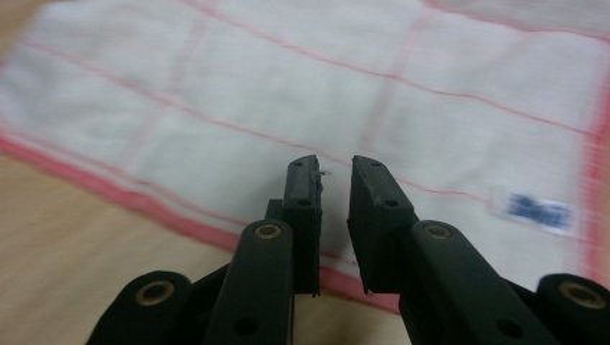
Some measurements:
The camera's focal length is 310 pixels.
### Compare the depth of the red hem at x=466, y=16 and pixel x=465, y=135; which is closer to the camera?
pixel x=465, y=135

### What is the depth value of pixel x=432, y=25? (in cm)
16.2

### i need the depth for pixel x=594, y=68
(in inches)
5.9

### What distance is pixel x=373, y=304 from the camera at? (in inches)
4.3

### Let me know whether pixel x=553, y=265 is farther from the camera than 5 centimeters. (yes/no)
Yes.

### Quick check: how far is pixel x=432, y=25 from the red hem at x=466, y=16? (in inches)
0.8

